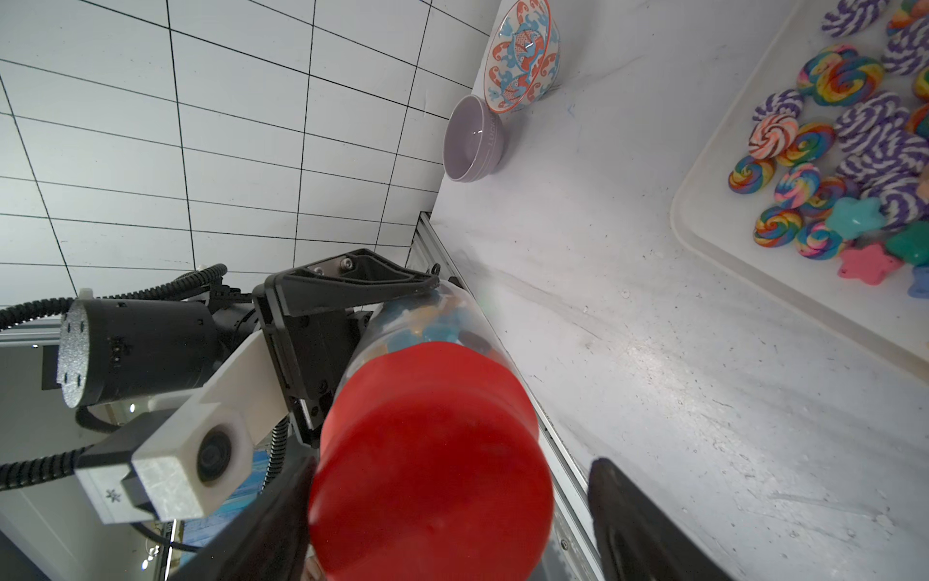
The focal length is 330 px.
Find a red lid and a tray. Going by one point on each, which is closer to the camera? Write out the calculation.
Red lid: at (431, 453), depth ≈ 7.5 cm
Tray: at (685, 221), depth ≈ 28.1 cm
Comparison: 7.5 < 28.1
Closer to the camera: red lid
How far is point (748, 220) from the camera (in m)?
0.24
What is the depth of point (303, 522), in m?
0.09
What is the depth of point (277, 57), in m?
0.48
